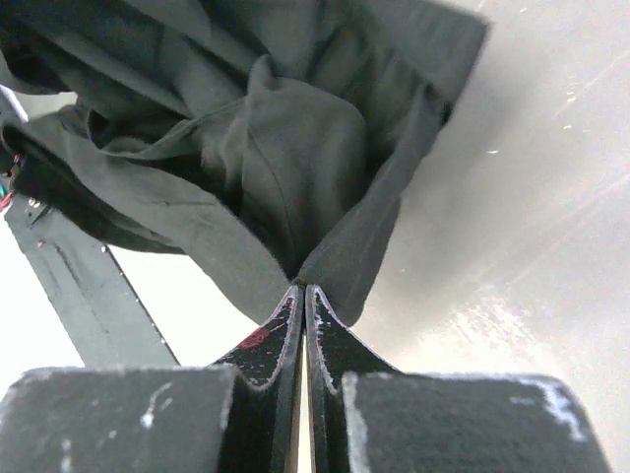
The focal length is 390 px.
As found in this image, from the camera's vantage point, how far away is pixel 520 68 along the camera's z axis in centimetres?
30.2

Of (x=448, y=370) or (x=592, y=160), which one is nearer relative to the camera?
(x=592, y=160)

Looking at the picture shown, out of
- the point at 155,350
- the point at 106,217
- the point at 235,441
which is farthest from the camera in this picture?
the point at 155,350

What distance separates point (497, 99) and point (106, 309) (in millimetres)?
460

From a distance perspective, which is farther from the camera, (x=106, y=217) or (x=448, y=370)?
(x=106, y=217)

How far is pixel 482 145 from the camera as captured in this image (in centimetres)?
31.2

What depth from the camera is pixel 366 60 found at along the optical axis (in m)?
0.29

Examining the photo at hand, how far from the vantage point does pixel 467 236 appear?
12.50 inches

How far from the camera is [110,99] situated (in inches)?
10.90

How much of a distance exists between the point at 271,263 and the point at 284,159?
68 mm

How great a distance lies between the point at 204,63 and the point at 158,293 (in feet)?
0.86

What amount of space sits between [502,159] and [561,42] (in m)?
0.10

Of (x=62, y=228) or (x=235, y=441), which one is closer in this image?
(x=235, y=441)

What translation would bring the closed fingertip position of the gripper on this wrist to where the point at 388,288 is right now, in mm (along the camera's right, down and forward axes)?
(68, 22, 191)

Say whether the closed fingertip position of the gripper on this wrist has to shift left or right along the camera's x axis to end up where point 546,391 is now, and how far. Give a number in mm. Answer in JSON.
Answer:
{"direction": "right", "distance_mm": 24}

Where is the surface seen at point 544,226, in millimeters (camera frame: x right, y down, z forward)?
(179, -11, 298)

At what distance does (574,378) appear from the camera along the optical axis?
0.960 feet

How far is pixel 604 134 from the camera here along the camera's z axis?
284 mm

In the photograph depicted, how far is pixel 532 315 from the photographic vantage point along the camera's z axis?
30.2 cm

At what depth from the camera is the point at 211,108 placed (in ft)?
0.85

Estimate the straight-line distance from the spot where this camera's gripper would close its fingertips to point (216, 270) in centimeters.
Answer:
8.8

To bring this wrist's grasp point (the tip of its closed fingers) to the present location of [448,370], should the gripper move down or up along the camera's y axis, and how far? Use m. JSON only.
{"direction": "down", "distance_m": 0.090}

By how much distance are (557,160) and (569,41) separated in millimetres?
90

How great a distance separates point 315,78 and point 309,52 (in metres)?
0.02

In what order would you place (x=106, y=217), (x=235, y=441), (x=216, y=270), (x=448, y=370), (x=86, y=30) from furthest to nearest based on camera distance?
(x=106, y=217)
(x=448, y=370)
(x=86, y=30)
(x=216, y=270)
(x=235, y=441)

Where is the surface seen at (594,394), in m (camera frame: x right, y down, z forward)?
(0.211, 0.117, 0.288)

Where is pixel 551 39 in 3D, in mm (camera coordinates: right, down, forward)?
(183, -154, 295)
